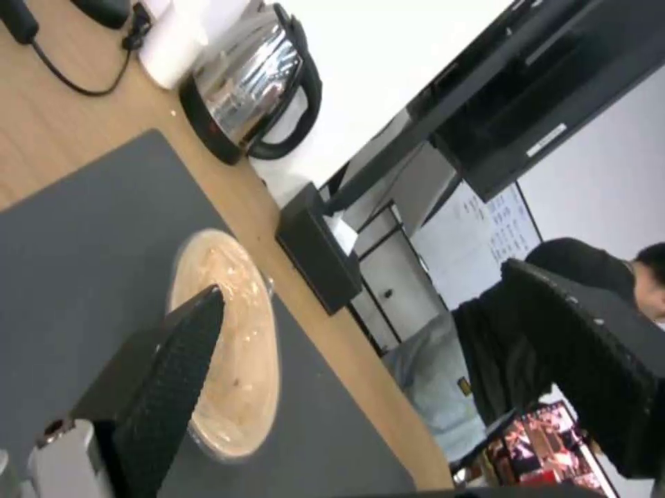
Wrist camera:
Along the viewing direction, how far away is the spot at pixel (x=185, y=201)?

49.7 centimetres.

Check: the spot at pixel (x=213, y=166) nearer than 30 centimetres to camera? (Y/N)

N.

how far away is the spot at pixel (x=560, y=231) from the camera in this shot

269.6 centimetres.

